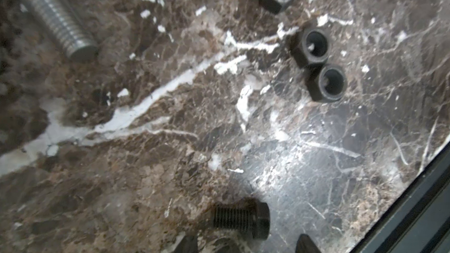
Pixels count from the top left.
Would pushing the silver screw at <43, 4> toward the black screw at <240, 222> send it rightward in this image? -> Yes
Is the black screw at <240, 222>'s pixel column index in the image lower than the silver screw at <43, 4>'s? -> No
